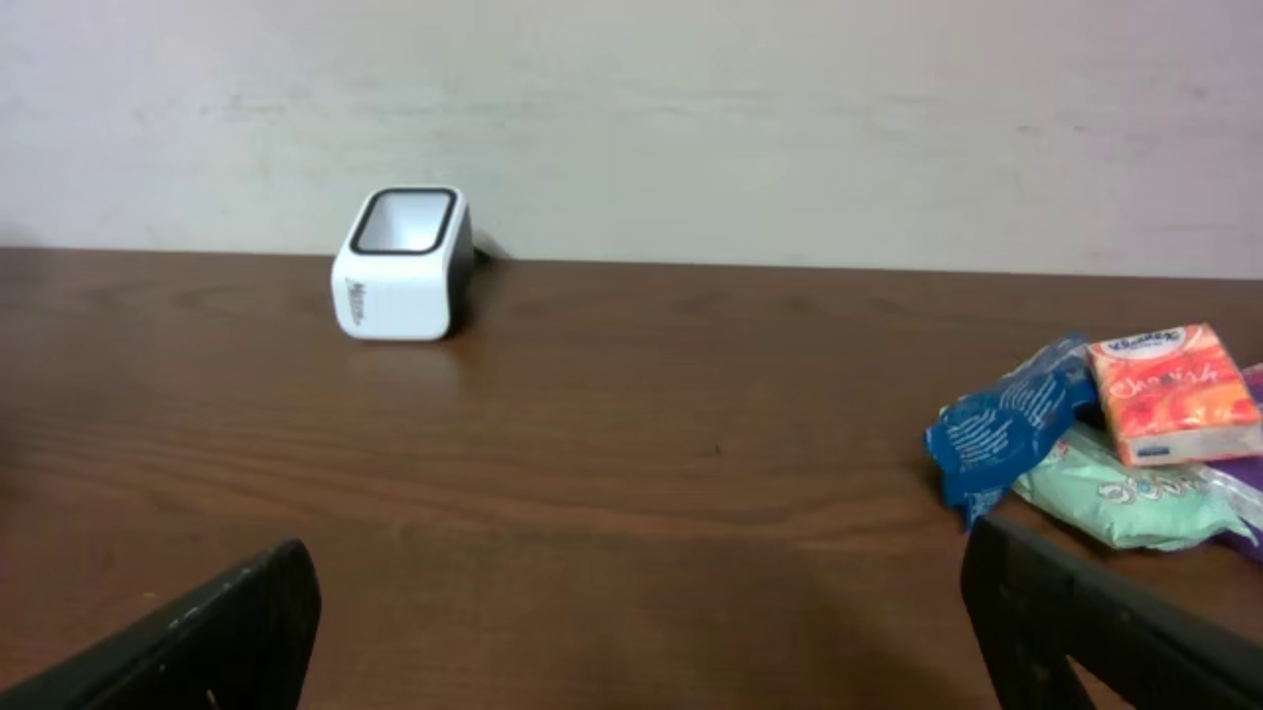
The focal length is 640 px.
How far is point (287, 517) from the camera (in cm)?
33.3
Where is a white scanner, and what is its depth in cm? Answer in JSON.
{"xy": [401, 265], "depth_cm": 45.6}
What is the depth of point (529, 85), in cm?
53.2
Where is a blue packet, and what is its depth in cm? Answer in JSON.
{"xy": [1007, 444], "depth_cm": 31.4}
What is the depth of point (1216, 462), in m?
0.32
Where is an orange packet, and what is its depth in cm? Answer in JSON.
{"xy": [1175, 391], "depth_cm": 32.1}
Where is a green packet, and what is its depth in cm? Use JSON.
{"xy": [1133, 492], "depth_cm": 30.2}
